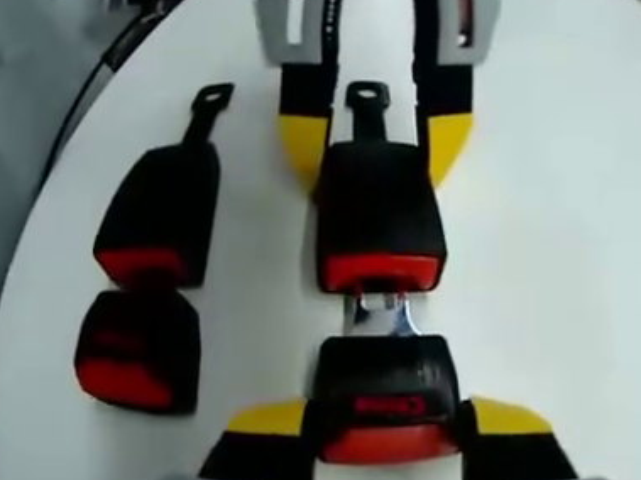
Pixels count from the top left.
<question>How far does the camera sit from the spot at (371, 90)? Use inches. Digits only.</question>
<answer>8.6</answer>
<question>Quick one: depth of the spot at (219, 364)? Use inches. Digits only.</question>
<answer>5.5</answer>
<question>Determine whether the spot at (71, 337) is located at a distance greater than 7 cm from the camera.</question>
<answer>yes</answer>
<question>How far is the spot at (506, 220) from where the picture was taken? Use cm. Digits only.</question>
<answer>16.8</answer>
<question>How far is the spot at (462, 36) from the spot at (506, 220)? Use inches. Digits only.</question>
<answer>3.8</answer>
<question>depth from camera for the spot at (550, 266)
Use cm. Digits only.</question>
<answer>15.2</answer>
